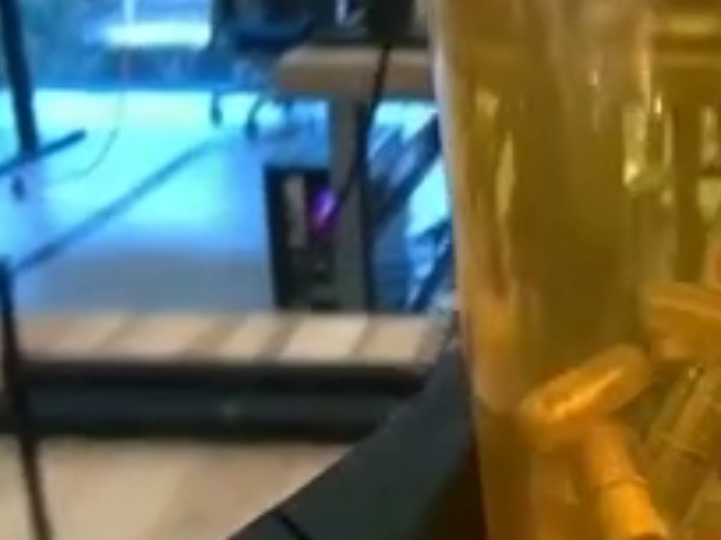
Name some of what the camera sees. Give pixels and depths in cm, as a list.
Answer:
- orange bottle [708, 248]: 7.4 cm

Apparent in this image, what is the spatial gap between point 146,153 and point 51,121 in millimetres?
419

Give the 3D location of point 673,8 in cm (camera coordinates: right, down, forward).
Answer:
(2.0, -1.7, 7.1)

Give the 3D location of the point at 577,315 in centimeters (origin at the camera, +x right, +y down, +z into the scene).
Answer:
(1.5, 0.3, 7.8)

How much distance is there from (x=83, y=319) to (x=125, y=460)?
22.1cm

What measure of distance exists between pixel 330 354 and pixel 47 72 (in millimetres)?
3853

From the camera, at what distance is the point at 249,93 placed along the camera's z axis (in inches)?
168.93

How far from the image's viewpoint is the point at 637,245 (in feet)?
0.248

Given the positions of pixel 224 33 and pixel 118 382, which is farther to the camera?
pixel 224 33

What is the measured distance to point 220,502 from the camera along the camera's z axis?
0.613 meters

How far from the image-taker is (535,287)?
80mm

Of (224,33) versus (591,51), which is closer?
(591,51)

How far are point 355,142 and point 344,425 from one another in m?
1.388

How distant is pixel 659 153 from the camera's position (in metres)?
0.073

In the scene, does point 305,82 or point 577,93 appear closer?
point 577,93

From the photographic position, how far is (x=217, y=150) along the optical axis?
4.208 meters

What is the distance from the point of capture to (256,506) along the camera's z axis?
60.7 centimetres

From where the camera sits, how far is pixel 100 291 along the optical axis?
313.3cm
